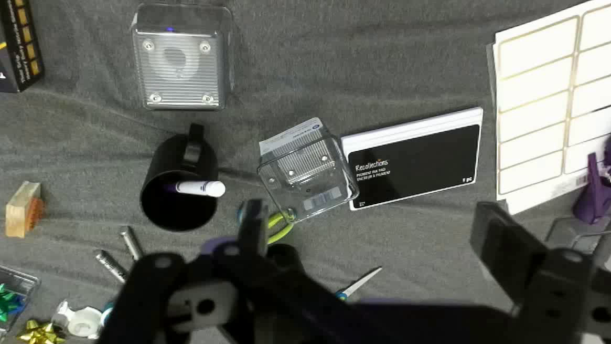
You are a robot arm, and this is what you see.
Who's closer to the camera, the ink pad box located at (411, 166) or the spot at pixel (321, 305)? The spot at pixel (321, 305).
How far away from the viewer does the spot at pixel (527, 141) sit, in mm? About 571 mm.
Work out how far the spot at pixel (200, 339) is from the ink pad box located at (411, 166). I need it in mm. About 509 mm.
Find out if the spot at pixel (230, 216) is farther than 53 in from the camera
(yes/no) No.
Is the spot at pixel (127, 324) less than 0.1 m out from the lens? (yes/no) Yes.
